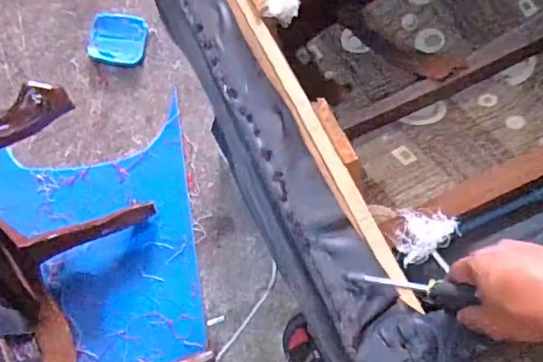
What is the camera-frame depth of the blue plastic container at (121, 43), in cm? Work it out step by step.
Edges: (88, 40), (148, 39)
Real size parallel to the image plane ~ 14.8 cm
Size in the image = sqrt((148 - 88)**2 + (40 - 39)**2) = 60 px
Focal length ~ 520 px
Depth = focal length * real size / size in the image = 520 * 14.8 / 60 = 128.3 cm
